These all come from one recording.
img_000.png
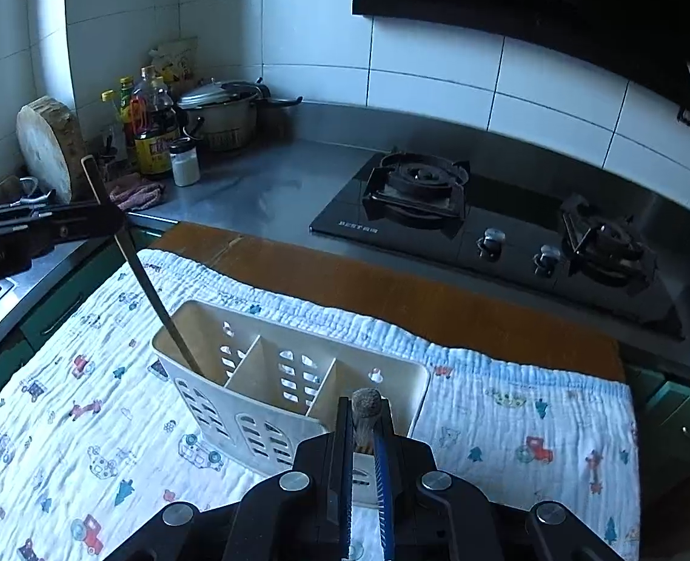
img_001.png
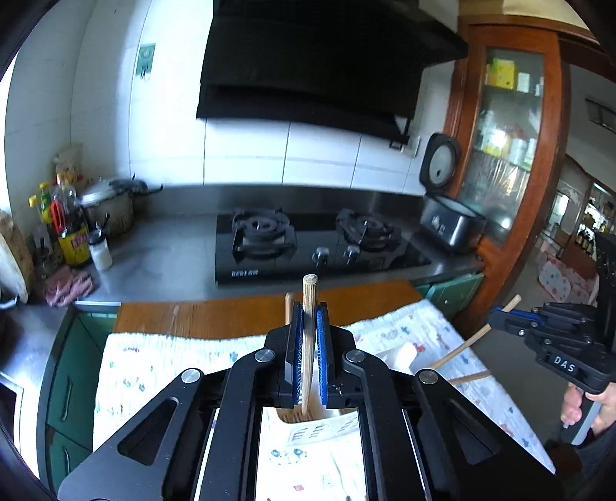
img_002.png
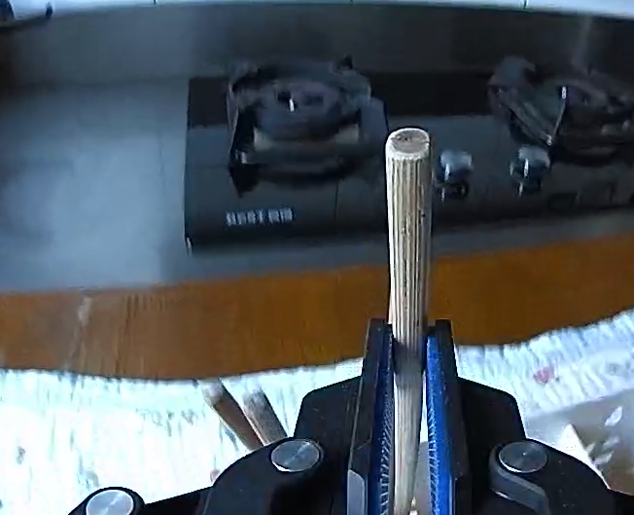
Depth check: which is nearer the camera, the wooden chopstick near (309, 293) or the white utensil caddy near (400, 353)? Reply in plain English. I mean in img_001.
Comparing the wooden chopstick near (309, 293) with the white utensil caddy near (400, 353), the nearer to the camera is the wooden chopstick.
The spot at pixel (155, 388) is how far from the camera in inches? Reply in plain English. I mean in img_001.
Relative to the camera, the spot at pixel (155, 388) sits at a depth of 11.3 in.
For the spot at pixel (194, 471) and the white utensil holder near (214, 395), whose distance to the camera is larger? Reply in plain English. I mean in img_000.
For the spot at pixel (194, 471) versus the white utensil holder near (214, 395), the deeper object is the spot at pixel (194, 471).
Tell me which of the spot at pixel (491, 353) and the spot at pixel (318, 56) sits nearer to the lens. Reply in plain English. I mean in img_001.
From the camera's viewpoint, the closer of the spot at pixel (491, 353) and the spot at pixel (318, 56) is the spot at pixel (318, 56).
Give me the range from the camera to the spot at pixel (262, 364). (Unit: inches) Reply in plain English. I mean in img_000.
Measured from the camera, the spot at pixel (262, 364) is 11.2 in away.
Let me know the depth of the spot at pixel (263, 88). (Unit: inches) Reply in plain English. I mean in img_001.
The image puts the spot at pixel (263, 88) at a depth of 26.6 in.
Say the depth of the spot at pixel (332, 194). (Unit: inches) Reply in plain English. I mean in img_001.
The distance between the camera and the spot at pixel (332, 194) comes out to 41.4 in.
